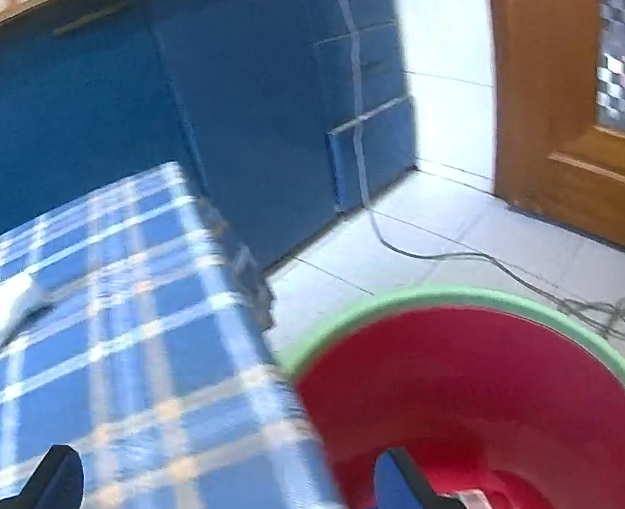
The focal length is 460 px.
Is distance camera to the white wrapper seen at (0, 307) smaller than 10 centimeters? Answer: No
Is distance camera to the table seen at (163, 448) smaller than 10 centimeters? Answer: No
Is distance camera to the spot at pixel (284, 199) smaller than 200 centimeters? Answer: Yes
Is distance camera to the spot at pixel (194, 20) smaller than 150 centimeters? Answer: Yes
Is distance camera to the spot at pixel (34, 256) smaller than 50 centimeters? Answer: Yes
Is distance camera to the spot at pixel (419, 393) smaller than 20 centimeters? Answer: No
